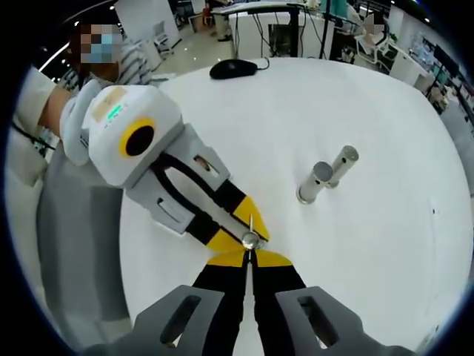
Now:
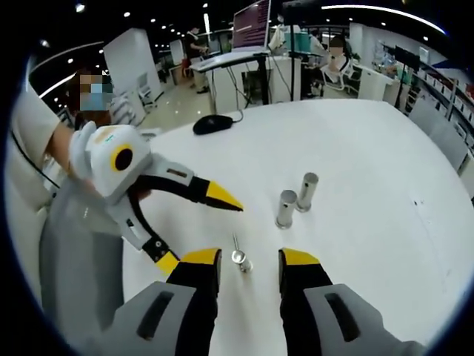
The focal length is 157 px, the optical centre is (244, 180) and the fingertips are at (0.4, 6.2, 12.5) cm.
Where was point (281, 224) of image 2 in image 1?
[303, 198]
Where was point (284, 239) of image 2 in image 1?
[304, 215]
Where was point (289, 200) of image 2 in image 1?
[324, 177]
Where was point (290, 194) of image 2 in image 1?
[326, 169]
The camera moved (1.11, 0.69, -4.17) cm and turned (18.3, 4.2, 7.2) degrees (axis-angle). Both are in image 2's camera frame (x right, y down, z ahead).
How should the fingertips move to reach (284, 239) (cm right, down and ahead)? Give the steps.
Same point in image 1: (304, 215)
Lens distortion: too large to triangulate
Depth ~ 19.9 cm
Right of the camera ~ 5.4 cm
Down from the camera ~ 8.0 cm
Offset = (right, down, depth) - fingertips = (5.4, 8.0, 19.9) - (0.4, 6.2, 12.5) = (5.0, 1.8, 7.4) cm
If I closed now, would that point be between the fingertips? no
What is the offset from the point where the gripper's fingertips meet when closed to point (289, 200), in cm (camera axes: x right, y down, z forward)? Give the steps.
Same point in image 1: (324, 177)
Lens distortion: too large to triangulate
Depth ~ 16.5 cm
Right of the camera ~ 4.9 cm
Down from the camera ~ 2.1 cm
Offset = (right, down, depth) - fingertips = (4.9, 2.1, 16.5) - (0.4, 6.2, 12.5) = (4.5, -4.1, 4.0) cm
If I closed now, would that point be between the fingertips? no
